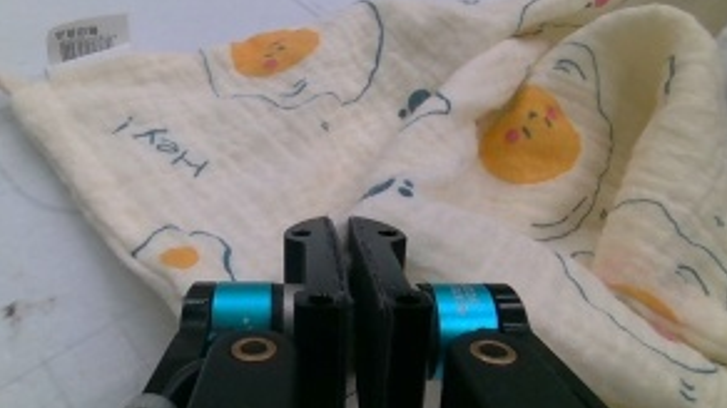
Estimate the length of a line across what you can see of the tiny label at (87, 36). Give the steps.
Real size ≈ 3.2 cm
Opposite edges: (47, 47), (127, 27)
Size in the image = √((127 - 47)² + (47 - 27)²) = 82 px
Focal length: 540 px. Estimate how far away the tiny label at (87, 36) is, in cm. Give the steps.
Distance from the camera = focal length · real size / size in the image = 540 · 3.2 / 82 = 21.1 cm
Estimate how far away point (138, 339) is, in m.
0.138
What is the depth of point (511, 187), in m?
0.172
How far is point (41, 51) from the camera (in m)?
0.203
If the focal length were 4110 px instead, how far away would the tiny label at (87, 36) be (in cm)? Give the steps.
Distance from the camera = focal length · real size / size in the image = 4110 · 3.2 / 82 = 160.4 cm
